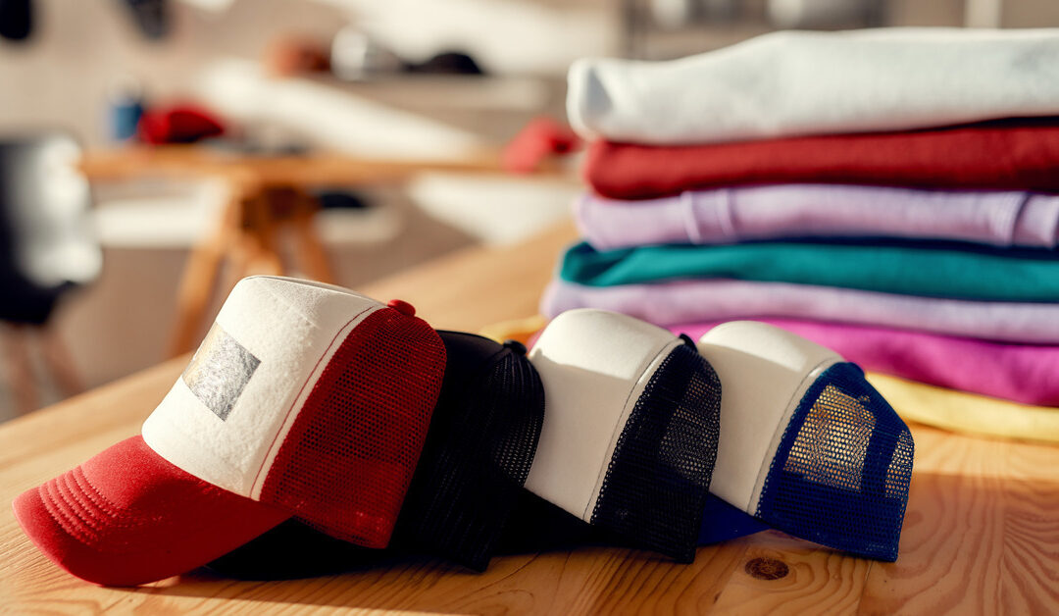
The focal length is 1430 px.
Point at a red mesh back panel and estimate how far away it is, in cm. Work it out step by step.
Position in the image: (362, 432)
Edges: (320, 529), (411, 317)
Span in the image = √((411 - 320)² + (529 - 317)²) = 231 px
Real span ≈ 11.9 cm
Distance from the camera = focal length · real span / span in the image = 1430 · 11.9 / 231 = 73.7 cm
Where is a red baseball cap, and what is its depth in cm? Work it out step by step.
Position in the image: (255, 439)
Edges: (49, 557), (436, 334)
Span in the image = √((436 - 49)² + (557 - 334)²) = 447 px
Real span ≈ 23.1 cm
Distance from the camera = focal length · real span / span in the image = 1430 · 23.1 / 447 = 73.9 cm
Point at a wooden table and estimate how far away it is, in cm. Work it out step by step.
Position in the image: (257, 209)
Edges: (92, 179), (550, 162)
Span in the image = √((550 - 92)² + (179 - 162)²) = 458 px
Real span ≈ 114.6 cm
Distance from the camera = focal length · real span / span in the image = 1430 · 114.6 / 458 = 357.8 cm
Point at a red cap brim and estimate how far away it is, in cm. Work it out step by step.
Position in the image: (136, 519)
Edges: (16, 516), (289, 516)
Span in the image = 289 - 16 = 273 px
Real span ≈ 14.1 cm
Distance from the camera = focal length · real span / span in the image = 1430 · 14.1 / 273 = 73.9 cm
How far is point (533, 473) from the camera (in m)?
0.77
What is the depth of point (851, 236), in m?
1.05
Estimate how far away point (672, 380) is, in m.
0.78
